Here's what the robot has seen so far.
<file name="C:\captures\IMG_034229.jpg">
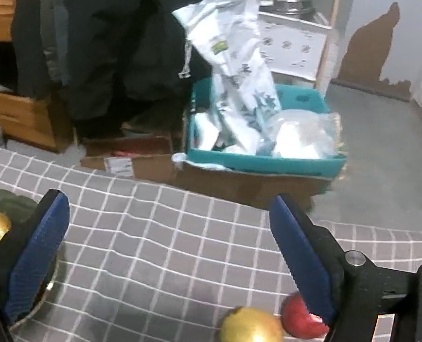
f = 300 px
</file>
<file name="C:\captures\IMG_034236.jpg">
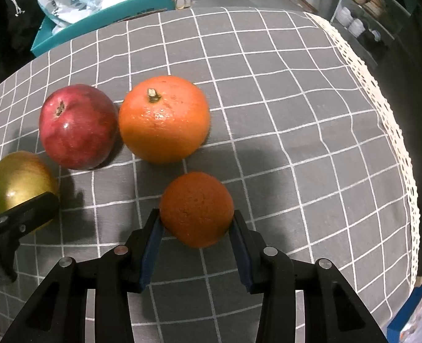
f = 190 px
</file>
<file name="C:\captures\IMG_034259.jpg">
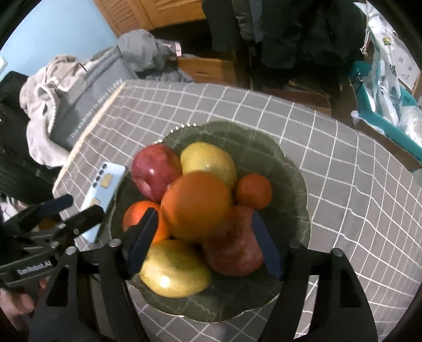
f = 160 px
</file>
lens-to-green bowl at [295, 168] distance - 15.4 centimeters
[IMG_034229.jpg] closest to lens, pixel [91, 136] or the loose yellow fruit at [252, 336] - the loose yellow fruit at [252, 336]
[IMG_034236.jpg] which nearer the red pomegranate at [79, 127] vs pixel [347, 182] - the red pomegranate at [79, 127]
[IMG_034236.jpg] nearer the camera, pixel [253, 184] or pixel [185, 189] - pixel [185, 189]
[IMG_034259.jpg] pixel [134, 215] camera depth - 18.1 centimeters
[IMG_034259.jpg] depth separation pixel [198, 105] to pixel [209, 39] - 36.7 centimeters
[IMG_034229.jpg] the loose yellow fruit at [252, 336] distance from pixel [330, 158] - 44.0 centimeters
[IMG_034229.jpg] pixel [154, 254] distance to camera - 39.9 centimeters
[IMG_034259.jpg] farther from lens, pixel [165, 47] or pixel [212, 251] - pixel [165, 47]
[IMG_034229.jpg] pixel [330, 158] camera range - 62.5 centimeters
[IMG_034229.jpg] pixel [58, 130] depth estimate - 91.9 centimeters
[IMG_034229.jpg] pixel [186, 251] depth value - 41.8 centimeters
